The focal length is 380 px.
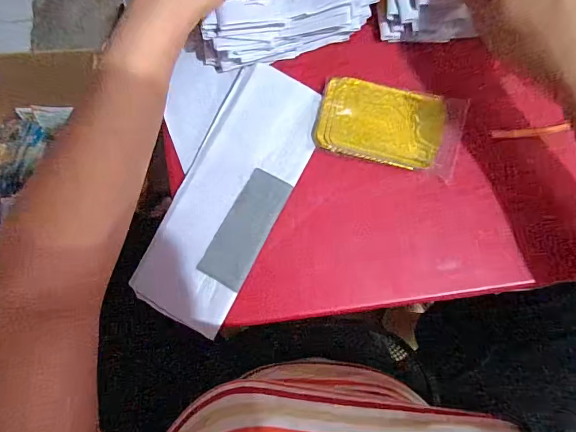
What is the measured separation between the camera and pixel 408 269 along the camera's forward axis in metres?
0.368

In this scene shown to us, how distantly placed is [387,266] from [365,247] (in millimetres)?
27

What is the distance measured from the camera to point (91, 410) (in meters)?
0.226

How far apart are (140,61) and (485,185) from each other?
29.3 centimetres

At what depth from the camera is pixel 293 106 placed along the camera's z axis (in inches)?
13.82

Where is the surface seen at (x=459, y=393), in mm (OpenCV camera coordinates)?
(190, 200, 445)

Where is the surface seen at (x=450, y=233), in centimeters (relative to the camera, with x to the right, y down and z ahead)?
(14.3, 1.6, 35.6)

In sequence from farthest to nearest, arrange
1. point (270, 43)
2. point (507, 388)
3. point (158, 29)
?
point (507, 388)
point (270, 43)
point (158, 29)

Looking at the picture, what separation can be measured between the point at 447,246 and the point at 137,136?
280mm

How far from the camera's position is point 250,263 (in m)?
0.334

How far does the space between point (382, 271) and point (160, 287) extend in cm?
20.6

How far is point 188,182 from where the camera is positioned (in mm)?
344

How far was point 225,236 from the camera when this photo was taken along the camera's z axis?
0.336m

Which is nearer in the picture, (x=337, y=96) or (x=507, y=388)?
(x=337, y=96)

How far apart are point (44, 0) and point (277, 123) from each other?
981mm

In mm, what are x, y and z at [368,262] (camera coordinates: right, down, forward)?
(75, 45, 369)

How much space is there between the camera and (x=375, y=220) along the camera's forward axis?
1.197 feet

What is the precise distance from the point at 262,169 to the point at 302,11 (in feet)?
0.430

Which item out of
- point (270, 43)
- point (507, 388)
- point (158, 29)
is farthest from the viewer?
point (507, 388)

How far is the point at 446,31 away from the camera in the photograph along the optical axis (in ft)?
1.195

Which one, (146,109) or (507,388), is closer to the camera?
(146,109)

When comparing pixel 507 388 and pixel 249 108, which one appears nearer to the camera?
pixel 249 108

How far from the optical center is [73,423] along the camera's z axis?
0.684ft
